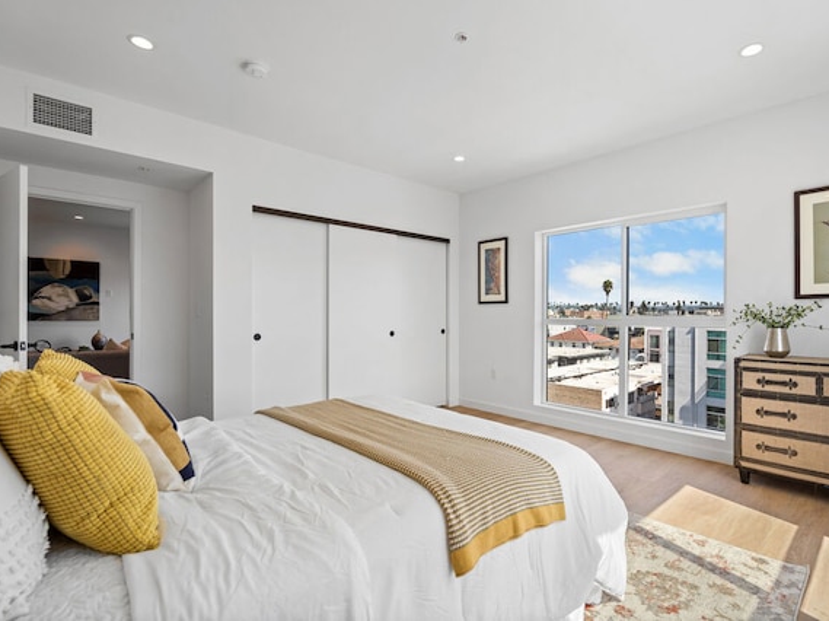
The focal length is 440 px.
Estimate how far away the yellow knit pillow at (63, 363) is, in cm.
139.1
